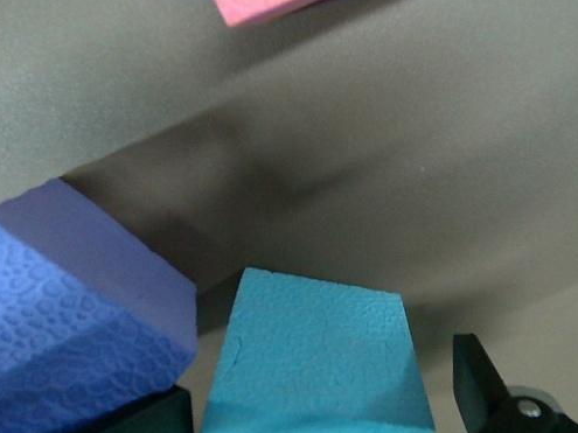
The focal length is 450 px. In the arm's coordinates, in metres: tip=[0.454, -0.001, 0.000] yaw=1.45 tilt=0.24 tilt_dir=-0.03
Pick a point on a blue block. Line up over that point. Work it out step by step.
Blue block: at (318, 374)
Spot straight below the gripper: (321, 329)
Offset right in the image: about 0.001 m
Offset up in the image: about 0.019 m (measured in the arm's xy plane; from this camera angle, the point appears below the landing spot)
Image right, in the arm's axes = (cos(yaw), sin(yaw)) = (cos(1.45), sin(1.45)) = (0.121, 0.993)
Image up, in the arm's axes = (-sin(yaw), cos(yaw)) = (-0.993, 0.121)
Move = offset right * image right + offset up * image up = 0.001 * (0.121, 0.993) + 0.019 * (-0.993, 0.121) = (-0.019, 0.003) m
Goal = tip + move = (0.454, -0.001) + (-0.019, 0.003) = (0.435, 0.002) m
Length of the move = sqrt((-0.019)^2 + 0.003^2) = 0.019 m
Lined up before the move (within 0.02 m)? 0.019 < 0.02, so yes
